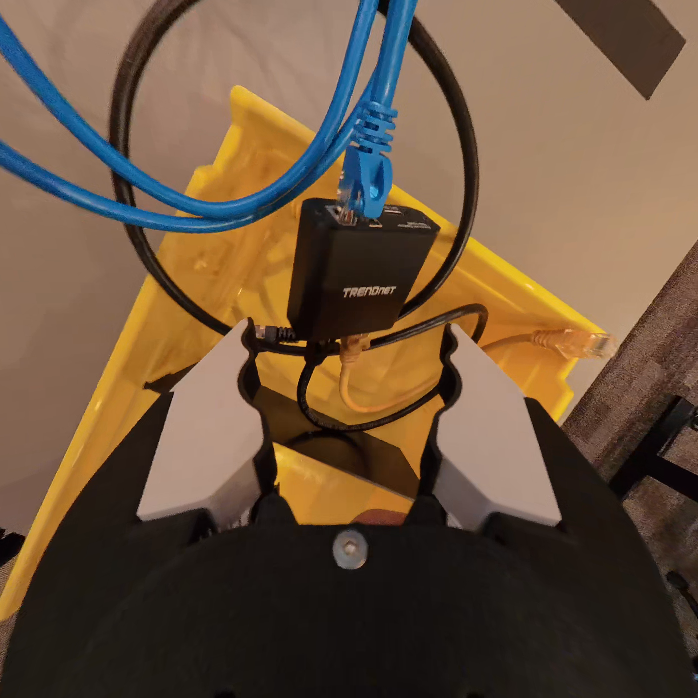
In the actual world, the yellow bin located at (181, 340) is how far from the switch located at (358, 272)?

Approximately 0.125 meters

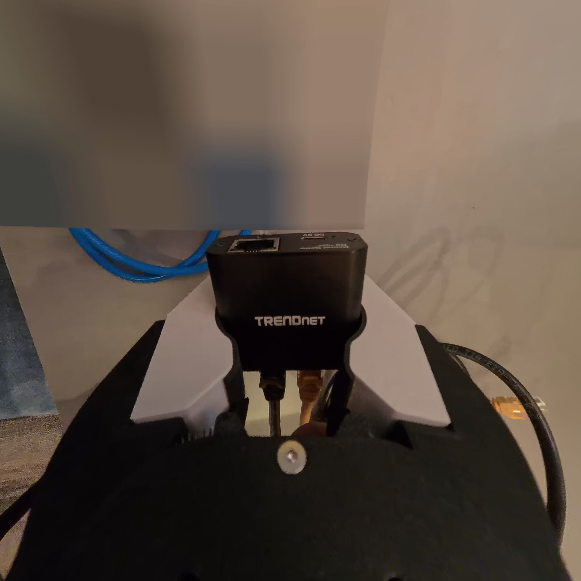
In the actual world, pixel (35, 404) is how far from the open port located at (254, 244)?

Approximately 0.324 meters

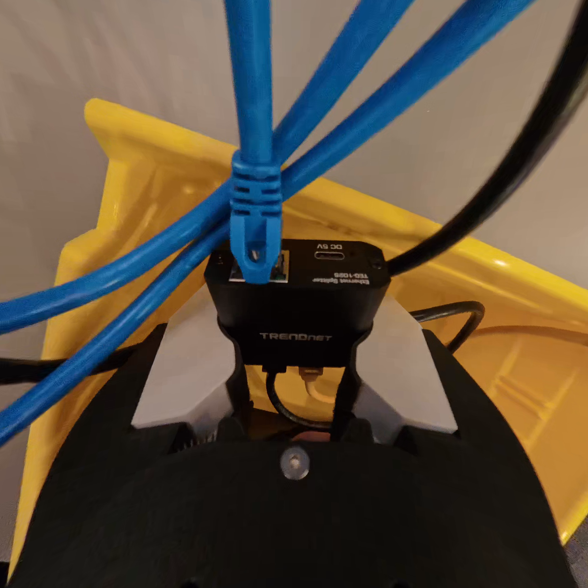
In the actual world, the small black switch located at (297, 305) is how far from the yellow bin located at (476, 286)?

Approximately 0.083 meters

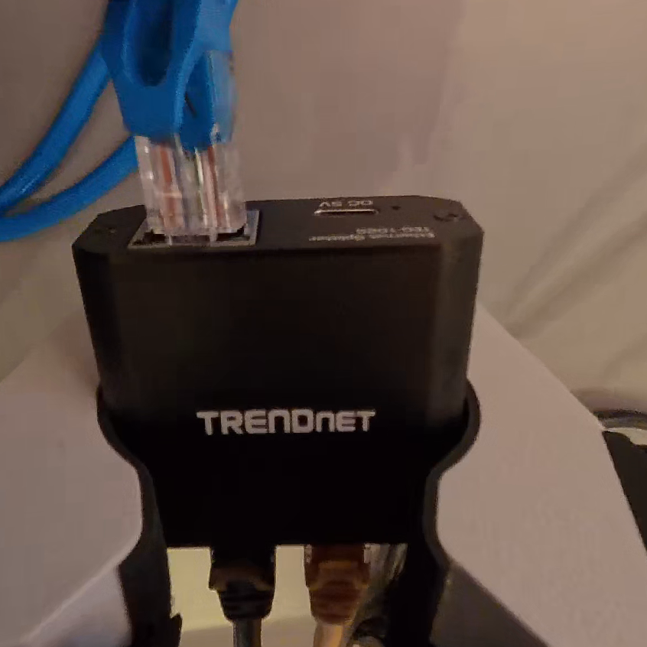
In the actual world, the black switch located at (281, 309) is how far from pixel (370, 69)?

Approximately 0.106 meters

